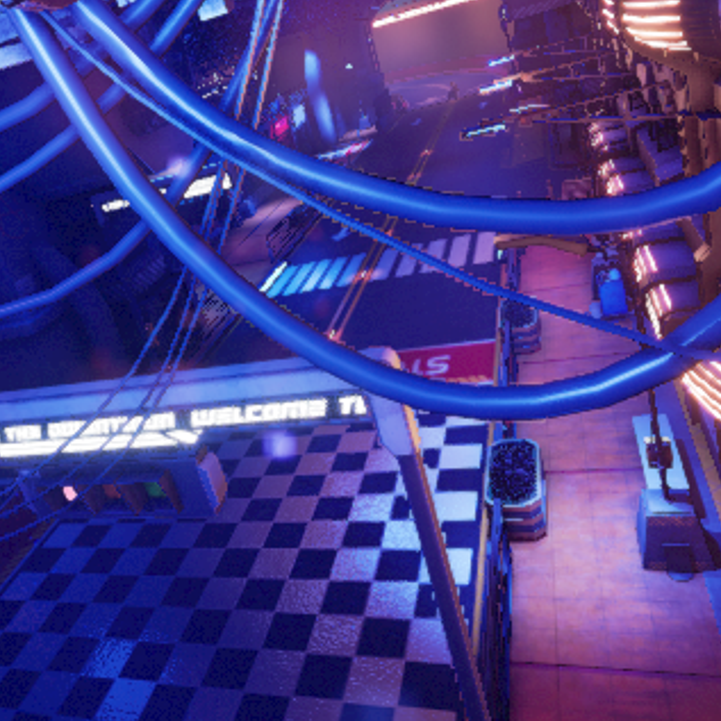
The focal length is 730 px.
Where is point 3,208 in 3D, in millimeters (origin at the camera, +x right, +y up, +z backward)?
(-12308, 5256, -22907)

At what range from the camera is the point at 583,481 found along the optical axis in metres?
16.4

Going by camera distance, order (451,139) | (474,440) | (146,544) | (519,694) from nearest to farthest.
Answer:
(519,694), (146,544), (474,440), (451,139)

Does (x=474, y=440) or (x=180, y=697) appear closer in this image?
(x=180, y=697)

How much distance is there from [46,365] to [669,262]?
1920 cm

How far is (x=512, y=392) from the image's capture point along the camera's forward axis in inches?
176

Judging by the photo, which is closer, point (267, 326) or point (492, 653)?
point (267, 326)

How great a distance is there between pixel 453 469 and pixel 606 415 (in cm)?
370

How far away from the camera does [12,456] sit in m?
8.34

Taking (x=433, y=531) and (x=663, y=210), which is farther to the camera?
(x=433, y=531)

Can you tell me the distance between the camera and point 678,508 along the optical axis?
1365cm

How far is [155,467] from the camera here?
7879 mm

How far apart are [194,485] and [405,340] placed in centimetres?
1743

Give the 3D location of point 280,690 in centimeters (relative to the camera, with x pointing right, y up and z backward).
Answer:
(-152, -567, -1330)

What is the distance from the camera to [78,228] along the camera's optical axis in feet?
84.5

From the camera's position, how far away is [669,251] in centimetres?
1388

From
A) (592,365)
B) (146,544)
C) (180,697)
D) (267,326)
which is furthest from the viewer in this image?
(592,365)

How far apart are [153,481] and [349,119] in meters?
66.1

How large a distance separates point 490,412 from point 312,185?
1.68 metres

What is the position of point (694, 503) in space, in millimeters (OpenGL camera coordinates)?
(5932, -2508, -15223)

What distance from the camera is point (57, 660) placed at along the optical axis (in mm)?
14838

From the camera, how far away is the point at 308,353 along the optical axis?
4.55 metres

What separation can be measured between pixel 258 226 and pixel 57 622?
32173 millimetres
